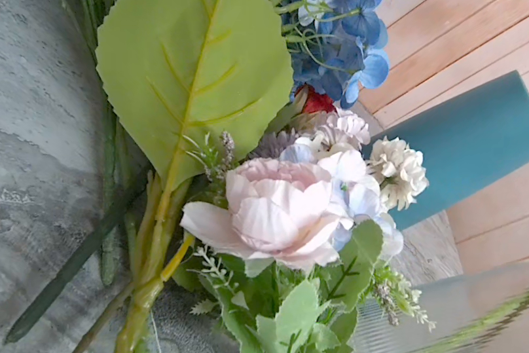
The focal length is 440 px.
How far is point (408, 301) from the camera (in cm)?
29.3
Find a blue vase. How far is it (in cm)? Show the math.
Pixel: (482, 133)
Endpoints: (437, 104), (478, 191)
Size in pixels = √((478 - 437)² + (191 - 104)²) = 96 px
True size ≈ 8.1 cm
Distance = focal length · true size / size in pixels = 440 · 8.1 / 96 = 37.1 cm
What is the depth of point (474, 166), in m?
0.38
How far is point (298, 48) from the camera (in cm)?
32.7
